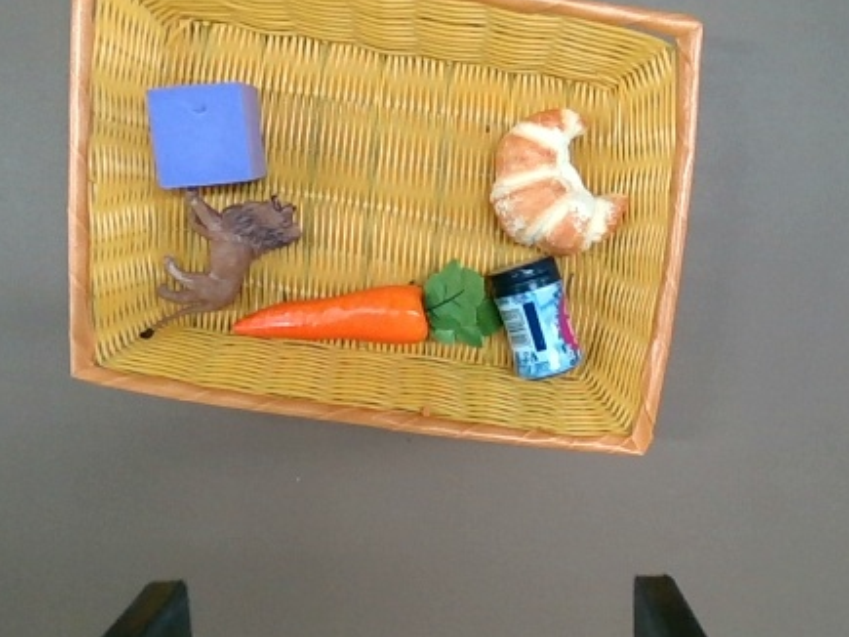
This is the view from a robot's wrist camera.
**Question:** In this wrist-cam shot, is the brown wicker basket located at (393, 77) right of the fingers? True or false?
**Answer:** False.

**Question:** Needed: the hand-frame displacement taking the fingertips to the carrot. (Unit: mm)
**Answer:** 45 millimeters to the left, 17 millimeters up, 361 millimeters forward.

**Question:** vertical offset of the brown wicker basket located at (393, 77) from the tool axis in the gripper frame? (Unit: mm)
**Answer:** 182 millimeters up.

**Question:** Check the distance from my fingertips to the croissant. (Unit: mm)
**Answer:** About 366 millimeters.

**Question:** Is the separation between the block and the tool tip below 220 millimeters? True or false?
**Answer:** False.

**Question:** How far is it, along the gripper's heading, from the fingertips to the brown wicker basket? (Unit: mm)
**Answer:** About 389 millimeters.

